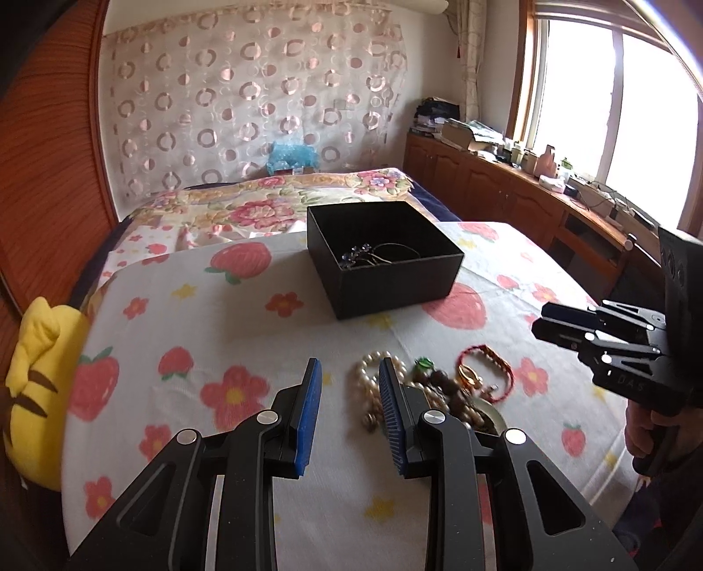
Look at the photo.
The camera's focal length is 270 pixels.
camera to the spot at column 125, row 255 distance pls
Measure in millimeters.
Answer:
Approximately 638 millimeters.
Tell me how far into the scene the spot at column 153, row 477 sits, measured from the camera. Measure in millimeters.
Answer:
It's roughly 44 millimeters from the lens.
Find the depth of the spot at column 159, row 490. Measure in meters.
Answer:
Somewhere near 0.042 meters.
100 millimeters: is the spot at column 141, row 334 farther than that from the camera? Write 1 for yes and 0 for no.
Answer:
1
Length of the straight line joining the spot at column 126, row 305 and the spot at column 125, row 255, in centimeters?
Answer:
That's roughly 63.9 centimeters.
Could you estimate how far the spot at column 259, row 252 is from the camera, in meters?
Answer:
0.318 meters from the camera.
